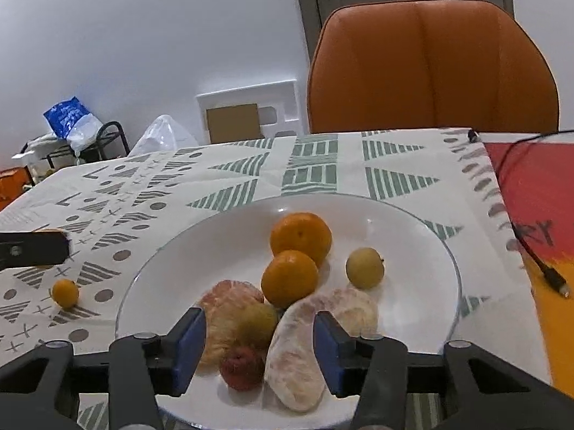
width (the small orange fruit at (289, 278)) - 0.037 m
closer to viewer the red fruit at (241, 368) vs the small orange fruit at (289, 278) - the red fruit
